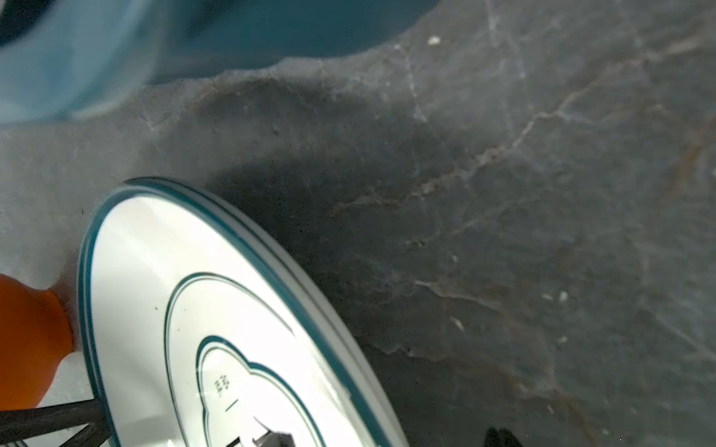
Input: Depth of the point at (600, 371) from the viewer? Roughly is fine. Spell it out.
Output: eight centimetres
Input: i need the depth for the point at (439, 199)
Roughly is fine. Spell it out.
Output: ten centimetres
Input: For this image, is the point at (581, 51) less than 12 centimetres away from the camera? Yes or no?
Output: yes
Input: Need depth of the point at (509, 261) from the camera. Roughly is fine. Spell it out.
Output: nine centimetres
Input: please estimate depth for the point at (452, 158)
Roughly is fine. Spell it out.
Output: nine centimetres
